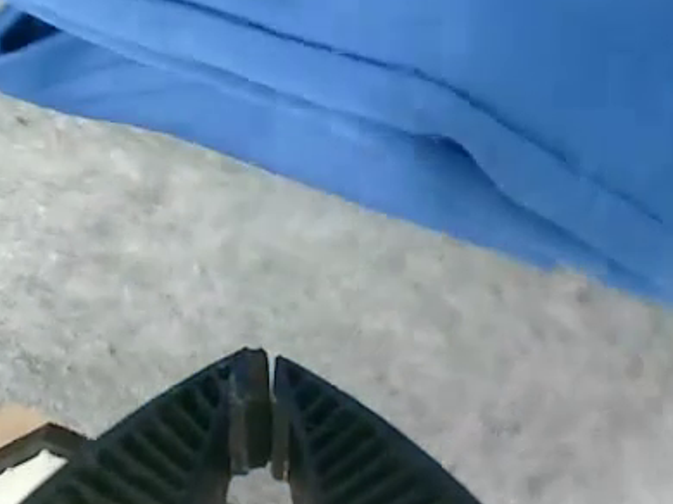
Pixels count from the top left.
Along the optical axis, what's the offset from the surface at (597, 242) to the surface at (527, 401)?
2.7 centimetres
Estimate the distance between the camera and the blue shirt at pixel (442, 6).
14.9 centimetres
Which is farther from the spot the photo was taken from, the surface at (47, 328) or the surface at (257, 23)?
the surface at (47, 328)
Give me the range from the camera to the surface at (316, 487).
10.0 centimetres
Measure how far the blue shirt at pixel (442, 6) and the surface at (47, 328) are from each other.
12.8 centimetres
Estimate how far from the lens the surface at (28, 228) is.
18.5 centimetres
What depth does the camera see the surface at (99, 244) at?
18.6 centimetres
